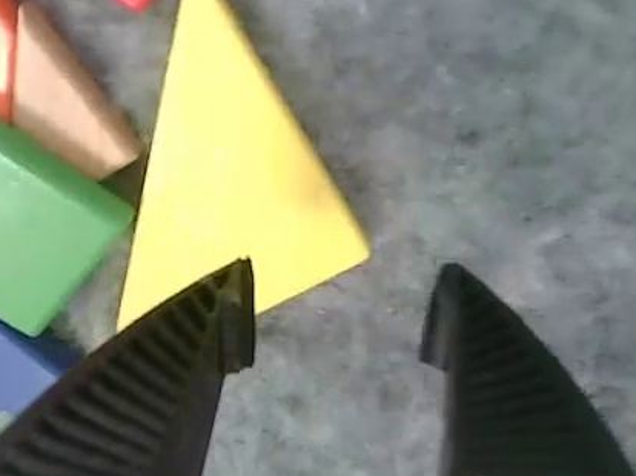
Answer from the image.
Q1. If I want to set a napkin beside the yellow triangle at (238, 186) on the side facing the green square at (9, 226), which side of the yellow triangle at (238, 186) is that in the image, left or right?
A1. Left

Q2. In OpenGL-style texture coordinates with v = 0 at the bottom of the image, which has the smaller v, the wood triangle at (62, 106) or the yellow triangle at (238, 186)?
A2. The yellow triangle

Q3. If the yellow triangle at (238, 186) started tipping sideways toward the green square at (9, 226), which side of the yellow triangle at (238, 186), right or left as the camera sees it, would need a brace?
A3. Left

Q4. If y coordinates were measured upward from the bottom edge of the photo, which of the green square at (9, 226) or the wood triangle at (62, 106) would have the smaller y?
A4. The green square

